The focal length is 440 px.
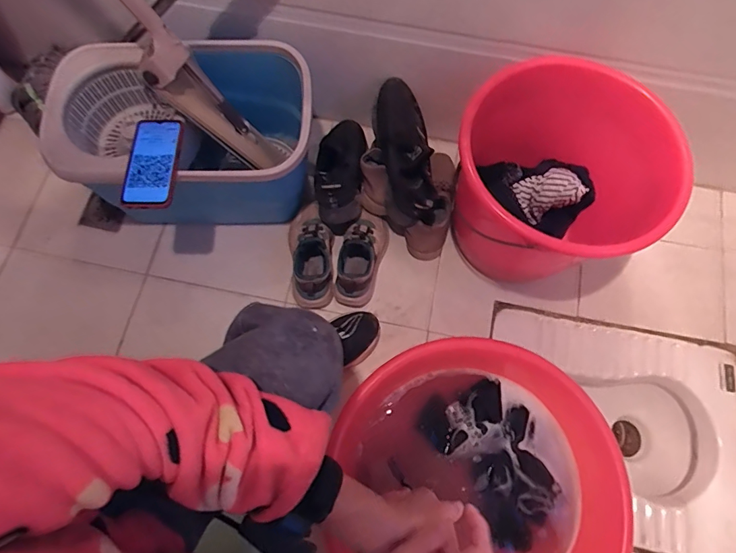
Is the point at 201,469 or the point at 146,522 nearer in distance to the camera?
the point at 201,469

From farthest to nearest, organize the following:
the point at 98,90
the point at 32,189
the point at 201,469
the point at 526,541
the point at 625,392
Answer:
the point at 625,392, the point at 32,189, the point at 98,90, the point at 526,541, the point at 201,469

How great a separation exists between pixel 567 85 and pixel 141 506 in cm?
85.2

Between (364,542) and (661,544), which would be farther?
(661,544)

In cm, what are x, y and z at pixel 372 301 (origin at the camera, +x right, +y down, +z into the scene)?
(0.9, 5.4, 94.8)

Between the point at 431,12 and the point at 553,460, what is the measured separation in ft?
2.72

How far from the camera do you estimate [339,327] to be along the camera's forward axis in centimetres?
86.9

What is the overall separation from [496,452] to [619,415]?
465 mm

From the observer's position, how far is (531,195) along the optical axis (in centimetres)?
90.6

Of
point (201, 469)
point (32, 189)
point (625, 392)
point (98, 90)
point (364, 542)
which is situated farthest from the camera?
point (625, 392)

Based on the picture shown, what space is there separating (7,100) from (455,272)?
1112 millimetres

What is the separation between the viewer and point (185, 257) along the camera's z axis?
3.258 ft

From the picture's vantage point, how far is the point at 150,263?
3.290 ft

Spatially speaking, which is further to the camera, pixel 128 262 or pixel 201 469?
pixel 128 262

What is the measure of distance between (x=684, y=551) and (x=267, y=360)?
2.987 ft

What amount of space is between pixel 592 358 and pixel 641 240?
36.0cm

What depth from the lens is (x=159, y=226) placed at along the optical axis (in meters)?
1.00

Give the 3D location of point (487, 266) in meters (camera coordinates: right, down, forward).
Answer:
(0.242, -0.021, 0.901)

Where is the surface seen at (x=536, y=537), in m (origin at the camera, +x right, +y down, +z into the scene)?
(0.291, 0.452, 0.770)

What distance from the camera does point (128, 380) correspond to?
30.2 cm

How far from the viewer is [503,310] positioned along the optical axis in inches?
38.25

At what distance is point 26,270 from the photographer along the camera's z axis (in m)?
1.00

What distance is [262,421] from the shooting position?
14.67 inches
